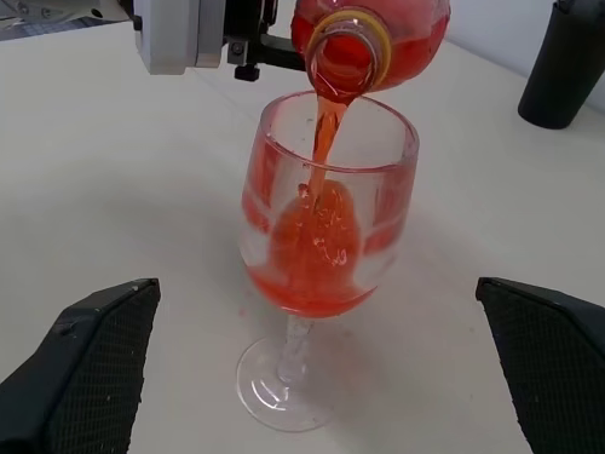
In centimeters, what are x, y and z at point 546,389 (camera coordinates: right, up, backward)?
(4.1, -2.7, -8.2)

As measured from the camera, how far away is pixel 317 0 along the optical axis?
0.173 m

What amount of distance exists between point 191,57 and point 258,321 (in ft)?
0.583

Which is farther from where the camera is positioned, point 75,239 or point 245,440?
point 75,239

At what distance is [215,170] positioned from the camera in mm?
430

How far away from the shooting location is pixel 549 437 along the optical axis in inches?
3.14

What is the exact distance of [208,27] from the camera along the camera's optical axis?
0.189m

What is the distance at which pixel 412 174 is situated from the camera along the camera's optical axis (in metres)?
0.193

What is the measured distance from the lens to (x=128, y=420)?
82mm

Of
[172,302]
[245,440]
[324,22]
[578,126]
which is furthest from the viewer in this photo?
[578,126]

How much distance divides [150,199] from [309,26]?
0.834 ft

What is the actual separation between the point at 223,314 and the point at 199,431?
3.23 inches

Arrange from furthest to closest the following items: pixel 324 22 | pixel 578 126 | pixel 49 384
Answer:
pixel 578 126, pixel 324 22, pixel 49 384

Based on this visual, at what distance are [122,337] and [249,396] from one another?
0.205 meters

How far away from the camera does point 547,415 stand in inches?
3.18

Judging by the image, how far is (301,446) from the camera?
253 mm

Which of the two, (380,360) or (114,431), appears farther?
(380,360)

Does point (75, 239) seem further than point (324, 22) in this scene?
Yes

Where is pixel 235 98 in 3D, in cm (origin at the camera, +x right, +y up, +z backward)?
(-7.6, 14.3, -53.6)

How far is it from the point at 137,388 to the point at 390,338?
0.249m

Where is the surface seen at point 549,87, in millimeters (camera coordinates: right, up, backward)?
(273, 154, -554)

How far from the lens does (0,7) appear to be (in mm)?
216

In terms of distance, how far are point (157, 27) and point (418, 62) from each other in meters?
0.102
